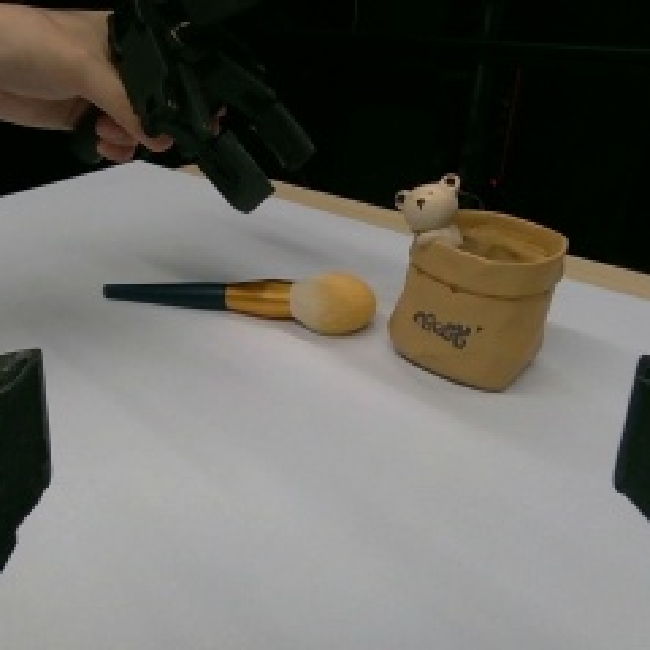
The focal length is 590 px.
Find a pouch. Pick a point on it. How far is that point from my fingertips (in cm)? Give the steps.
Where the fingertips would meet: at (319, 359), depth: about 11.2 cm
Pouch: at (478, 315), depth: about 29.7 cm
Ahead = object depth - fingertip depth = 29.7 - 11.2 = 18.5 cm
Right of the fingertips: about 9.5 cm
Down from the fingertips: about -1.1 cm
Total distance = sqrt(ahead^2 + right^2 + down^2) = sqrt(18.5^2 + 9.5^2 + (-1.1)^2) = 20.8 cm
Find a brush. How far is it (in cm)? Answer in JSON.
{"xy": [242, 293], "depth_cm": 38.6}
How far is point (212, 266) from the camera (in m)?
0.47
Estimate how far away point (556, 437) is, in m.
0.28
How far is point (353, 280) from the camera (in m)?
0.37
